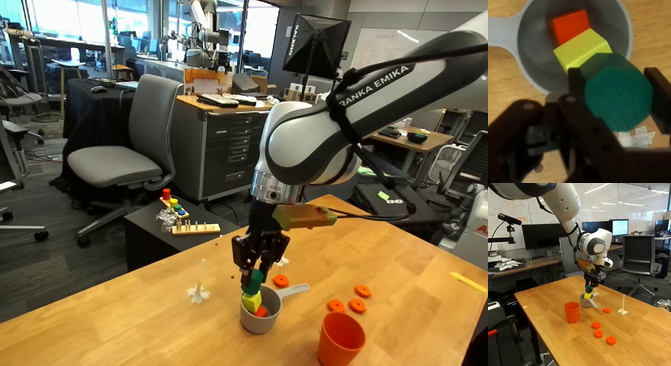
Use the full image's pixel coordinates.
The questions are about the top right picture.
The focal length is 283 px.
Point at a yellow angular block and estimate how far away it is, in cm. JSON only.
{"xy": [582, 48], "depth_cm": 19.9}
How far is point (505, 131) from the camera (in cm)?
10.2
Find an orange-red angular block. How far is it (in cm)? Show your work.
Pixel: (572, 25)
Endpoints: (566, 13), (572, 38)
Apparent span = √((572 − 566)² + (38 − 13)²) = 26 px
Physical span ≈ 2.0 cm
Depth = focal length × physical span / apparent span = 283 × 2.0 / 26 = 21.8 cm
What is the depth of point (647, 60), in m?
0.279
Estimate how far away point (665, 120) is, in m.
0.137
